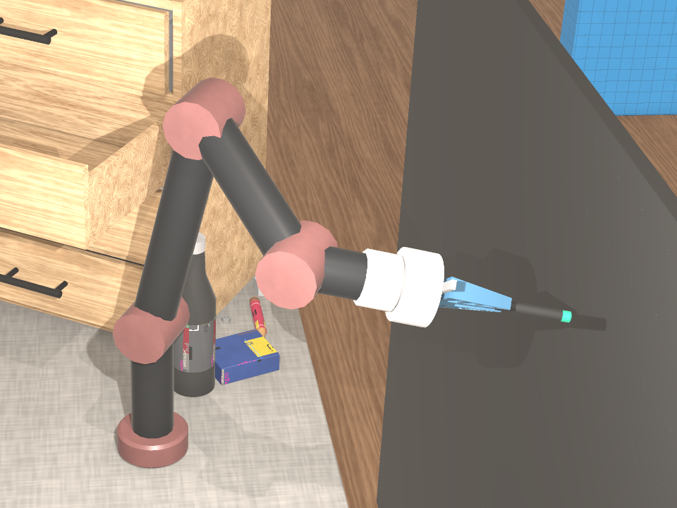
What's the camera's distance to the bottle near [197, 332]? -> Approximately 199 centimetres
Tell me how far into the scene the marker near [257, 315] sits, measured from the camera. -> Approximately 220 centimetres
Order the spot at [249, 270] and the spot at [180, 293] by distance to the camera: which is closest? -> The spot at [180, 293]
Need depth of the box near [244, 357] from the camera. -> Approximately 208 centimetres
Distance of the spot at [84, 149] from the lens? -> Approximately 207 centimetres
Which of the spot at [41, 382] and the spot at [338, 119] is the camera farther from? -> The spot at [338, 119]
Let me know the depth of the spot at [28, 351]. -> Approximately 212 centimetres
